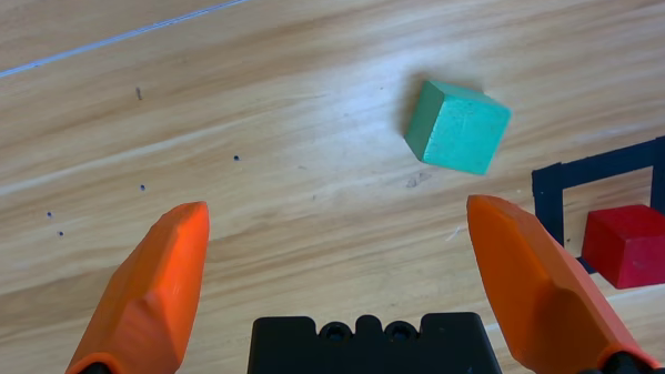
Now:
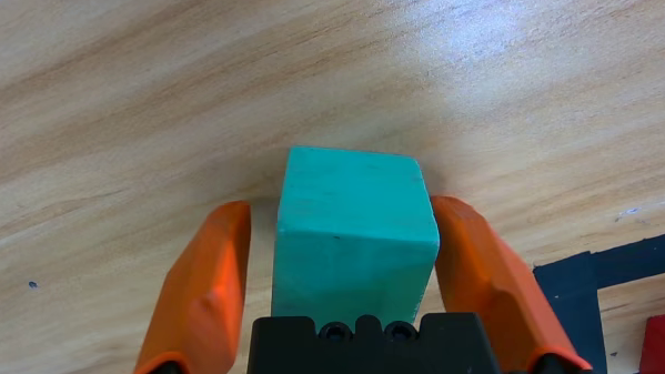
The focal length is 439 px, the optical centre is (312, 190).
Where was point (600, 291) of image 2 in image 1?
[564, 190]
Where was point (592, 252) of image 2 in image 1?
[562, 163]
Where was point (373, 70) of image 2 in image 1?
[473, 44]
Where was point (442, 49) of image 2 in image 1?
[505, 38]
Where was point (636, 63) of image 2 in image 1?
[586, 57]
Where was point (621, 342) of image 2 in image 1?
[573, 230]
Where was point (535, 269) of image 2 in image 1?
[533, 173]
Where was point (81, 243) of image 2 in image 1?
[283, 130]
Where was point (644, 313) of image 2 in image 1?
[587, 208]
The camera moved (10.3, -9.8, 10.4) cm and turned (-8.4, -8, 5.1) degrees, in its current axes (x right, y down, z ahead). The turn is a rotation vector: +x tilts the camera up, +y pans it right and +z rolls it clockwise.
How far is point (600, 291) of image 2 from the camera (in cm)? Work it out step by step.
In image 1: (564, 190)
Lens distortion: small
With the camera's turn undone = (564, 190) rotated by (8.4, 8, -5.1) degrees = (654, 94)
Shift in y = 94 − 291 = -197 px
Pixels from centre = 94 − 190 = -96 px
Depth = (focal length × move down − pixels from centre × move ahead) ÷ shift = (439 × (-9.8) − (-96) × 10.4) ÷ (-197) = (-4302.2 − (-998.4)) ÷ (-197) = -3303.8 ÷ (-197) = 16.8 cm
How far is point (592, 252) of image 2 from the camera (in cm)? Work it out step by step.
In image 1: (562, 163)
Lens distortion: small
With the camera's turn undone = (562, 163) rotated by (8.4, 8, -5.1) degrees = (652, 63)
Shift in y = 63 − 252 = -189 px
Pixels from centre = 63 − 190 = -127 px
Depth = (focal length × move down − pixels from centre × move ahead) ÷ shift = (439 × (-9.8) − (-127) × 10.4) ÷ (-189) = (-4302.2 − (-1320.8)) ÷ (-189) = -2981.4 ÷ (-189) = 15.8 cm
